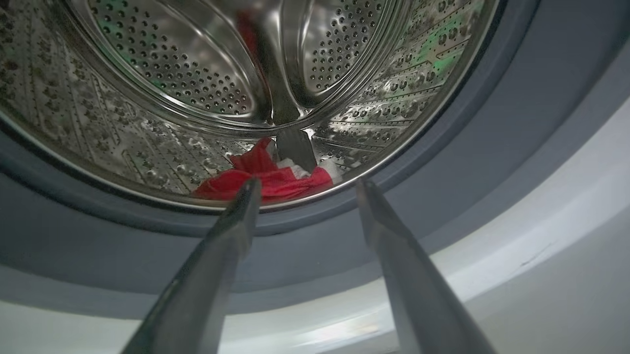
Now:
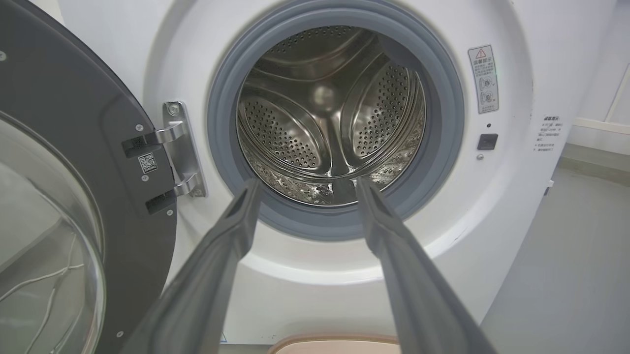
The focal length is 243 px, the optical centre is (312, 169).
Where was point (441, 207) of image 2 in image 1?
[513, 211]
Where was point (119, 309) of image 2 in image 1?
out of view
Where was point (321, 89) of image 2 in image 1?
out of view
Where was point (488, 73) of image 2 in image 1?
out of view
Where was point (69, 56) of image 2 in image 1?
out of view
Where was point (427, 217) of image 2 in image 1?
[480, 230]
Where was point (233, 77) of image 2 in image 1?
out of view
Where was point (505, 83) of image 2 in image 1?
out of view
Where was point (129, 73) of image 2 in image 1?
out of view
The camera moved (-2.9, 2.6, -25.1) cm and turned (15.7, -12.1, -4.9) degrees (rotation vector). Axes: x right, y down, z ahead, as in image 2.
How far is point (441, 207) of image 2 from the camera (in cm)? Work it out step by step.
Match in image 1: (513, 211)
Lens distortion: too large to triangulate
Depth ≈ 37.0 cm
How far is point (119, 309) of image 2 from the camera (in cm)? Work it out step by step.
Match in image 1: out of view, so can't triangulate
Depth ≈ 27.2 cm
